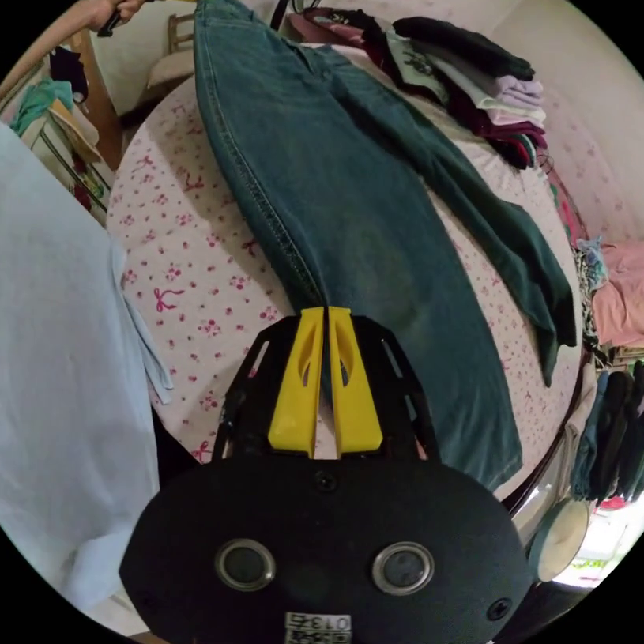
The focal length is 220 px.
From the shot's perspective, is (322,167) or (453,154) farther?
(453,154)

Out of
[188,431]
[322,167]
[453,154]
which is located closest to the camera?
[188,431]

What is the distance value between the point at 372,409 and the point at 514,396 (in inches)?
19.54

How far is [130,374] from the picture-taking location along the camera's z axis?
0.202 m

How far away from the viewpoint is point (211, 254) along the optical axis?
25.2 centimetres

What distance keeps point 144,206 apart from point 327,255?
0.285 metres

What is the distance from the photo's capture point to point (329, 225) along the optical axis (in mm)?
283

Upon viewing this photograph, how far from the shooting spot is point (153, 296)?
0.753 feet

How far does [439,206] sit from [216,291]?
1.362ft

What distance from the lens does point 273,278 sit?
0.266m

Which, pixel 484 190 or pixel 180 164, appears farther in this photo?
pixel 484 190

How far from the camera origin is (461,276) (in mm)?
334

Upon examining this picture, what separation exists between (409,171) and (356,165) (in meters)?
0.114

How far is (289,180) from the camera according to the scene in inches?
10.81

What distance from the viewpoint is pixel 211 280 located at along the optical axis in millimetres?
249

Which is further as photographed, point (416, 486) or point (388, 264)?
point (388, 264)

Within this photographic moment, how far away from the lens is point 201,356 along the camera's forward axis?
0.777 ft

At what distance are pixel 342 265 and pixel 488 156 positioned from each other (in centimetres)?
71.5

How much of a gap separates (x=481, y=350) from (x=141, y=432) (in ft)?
1.703

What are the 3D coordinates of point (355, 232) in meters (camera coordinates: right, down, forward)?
(0.048, -0.125, 0.293)

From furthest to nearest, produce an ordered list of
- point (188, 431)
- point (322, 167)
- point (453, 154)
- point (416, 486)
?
point (453, 154) > point (322, 167) > point (188, 431) > point (416, 486)

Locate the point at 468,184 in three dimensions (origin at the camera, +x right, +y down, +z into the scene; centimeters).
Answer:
(31.7, -29.0, 35.3)

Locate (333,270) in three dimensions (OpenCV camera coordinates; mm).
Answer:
(14, -66, 278)
